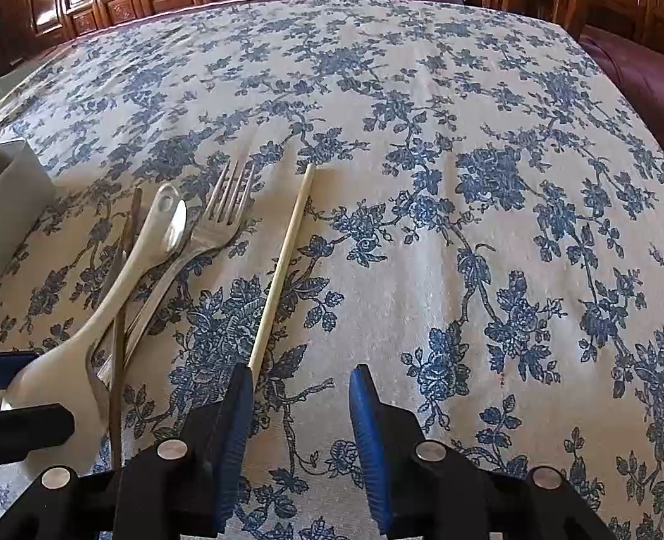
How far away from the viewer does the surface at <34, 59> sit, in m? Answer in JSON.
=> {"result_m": 1.154}
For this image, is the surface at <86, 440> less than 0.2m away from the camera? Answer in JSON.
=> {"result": true}
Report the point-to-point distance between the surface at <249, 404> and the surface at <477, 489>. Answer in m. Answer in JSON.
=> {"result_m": 0.069}
